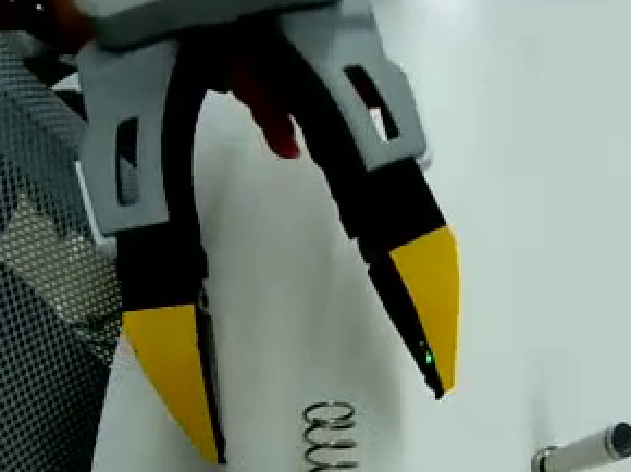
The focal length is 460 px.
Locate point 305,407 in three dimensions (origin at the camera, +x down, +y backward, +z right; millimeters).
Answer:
(68, -173, -4)

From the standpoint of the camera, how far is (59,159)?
196 mm

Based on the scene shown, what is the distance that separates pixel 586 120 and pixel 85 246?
31.3 cm

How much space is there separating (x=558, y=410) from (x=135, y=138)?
0.615 ft

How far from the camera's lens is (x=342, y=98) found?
128 millimetres

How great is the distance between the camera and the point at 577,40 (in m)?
0.336

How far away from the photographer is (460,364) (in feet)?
0.589

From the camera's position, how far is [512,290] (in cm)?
19.8

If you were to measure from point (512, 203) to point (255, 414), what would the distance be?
6.52 inches

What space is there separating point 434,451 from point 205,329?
0.103m

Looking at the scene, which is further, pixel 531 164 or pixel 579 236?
pixel 531 164

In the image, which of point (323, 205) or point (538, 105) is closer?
point (323, 205)

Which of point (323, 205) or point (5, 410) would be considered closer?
point (5, 410)

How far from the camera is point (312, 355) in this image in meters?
0.186

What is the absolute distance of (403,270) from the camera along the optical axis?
122 mm

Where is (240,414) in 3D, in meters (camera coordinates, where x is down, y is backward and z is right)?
(0.071, -0.173, -0.031)

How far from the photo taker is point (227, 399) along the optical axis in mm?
177

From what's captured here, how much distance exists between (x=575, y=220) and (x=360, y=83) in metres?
0.157

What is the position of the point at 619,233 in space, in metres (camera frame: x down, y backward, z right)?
(-0.009, -0.215, 0.166)

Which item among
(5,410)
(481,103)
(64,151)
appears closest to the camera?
(5,410)

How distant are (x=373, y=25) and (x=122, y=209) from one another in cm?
9.2

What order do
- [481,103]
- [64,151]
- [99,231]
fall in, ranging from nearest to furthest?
[99,231], [64,151], [481,103]

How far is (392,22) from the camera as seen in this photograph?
338mm
